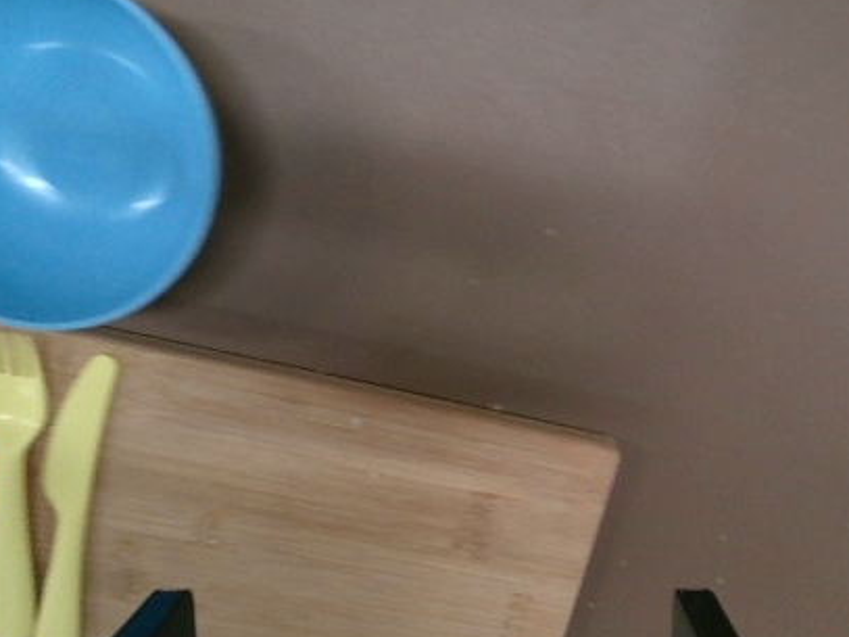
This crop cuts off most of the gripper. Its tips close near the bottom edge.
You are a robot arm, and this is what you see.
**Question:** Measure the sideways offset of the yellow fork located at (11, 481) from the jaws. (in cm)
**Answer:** The left/right displacement of the yellow fork located at (11, 481) relative to the tool tip is 20.3 centimetres to the left.

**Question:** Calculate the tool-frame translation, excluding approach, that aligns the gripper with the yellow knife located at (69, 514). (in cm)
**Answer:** In the gripper frame, pointing the fingers straight at the yellow knife located at (69, 514) calls for a shift of 18.2 centimetres to the left and 5.4 centimetres down.

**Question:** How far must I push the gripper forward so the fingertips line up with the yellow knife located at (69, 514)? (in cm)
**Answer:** Measured along the approach axis, the fingertips are short of the yellow knife located at (69, 514) by 20.2 centimetres.

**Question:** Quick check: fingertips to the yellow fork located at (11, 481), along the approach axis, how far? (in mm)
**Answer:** The approach-axis offset between the TCP and the yellow fork located at (11, 481) is 193 millimetres.

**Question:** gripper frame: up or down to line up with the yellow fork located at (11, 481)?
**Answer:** For pointing at the yellow fork located at (11, 481), the required vertical shift in the gripper's own frame is down.

